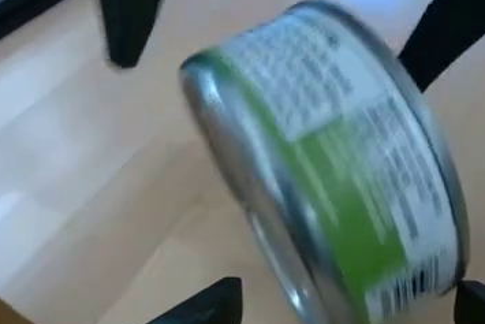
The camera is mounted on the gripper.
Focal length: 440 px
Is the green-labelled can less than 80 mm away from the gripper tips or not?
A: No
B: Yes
B
